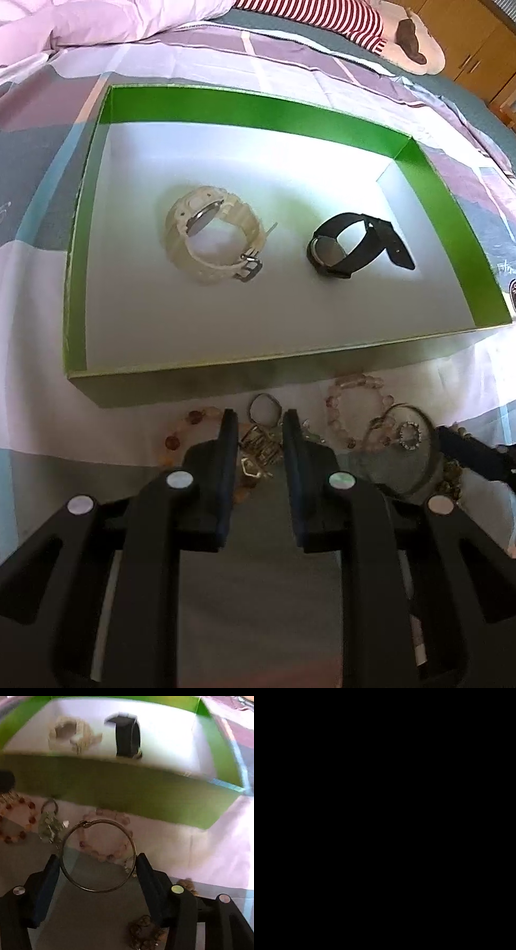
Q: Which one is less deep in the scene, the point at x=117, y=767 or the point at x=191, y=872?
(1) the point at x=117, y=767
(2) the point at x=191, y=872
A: (1) the point at x=117, y=767
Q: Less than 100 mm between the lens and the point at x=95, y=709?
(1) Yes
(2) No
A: (2) No
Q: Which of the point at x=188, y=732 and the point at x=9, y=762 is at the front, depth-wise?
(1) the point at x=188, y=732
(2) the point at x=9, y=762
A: (2) the point at x=9, y=762
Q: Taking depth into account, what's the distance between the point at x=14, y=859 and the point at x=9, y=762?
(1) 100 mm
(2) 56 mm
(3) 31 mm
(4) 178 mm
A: (1) 100 mm
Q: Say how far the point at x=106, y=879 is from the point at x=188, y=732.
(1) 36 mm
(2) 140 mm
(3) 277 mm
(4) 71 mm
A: (3) 277 mm
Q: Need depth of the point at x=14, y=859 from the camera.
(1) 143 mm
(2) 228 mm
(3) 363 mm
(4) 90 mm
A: (1) 143 mm
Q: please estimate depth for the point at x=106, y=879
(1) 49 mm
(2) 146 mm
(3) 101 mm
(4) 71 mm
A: (2) 146 mm
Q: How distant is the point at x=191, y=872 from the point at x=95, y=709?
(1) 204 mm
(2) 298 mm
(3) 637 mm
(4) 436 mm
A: (2) 298 mm
